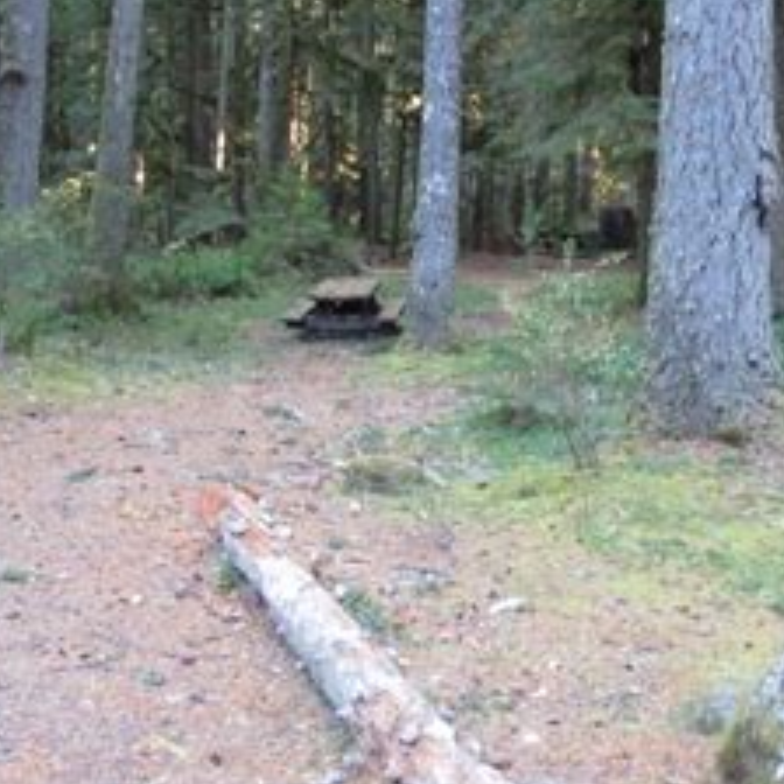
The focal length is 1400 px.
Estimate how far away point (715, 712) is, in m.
4.146
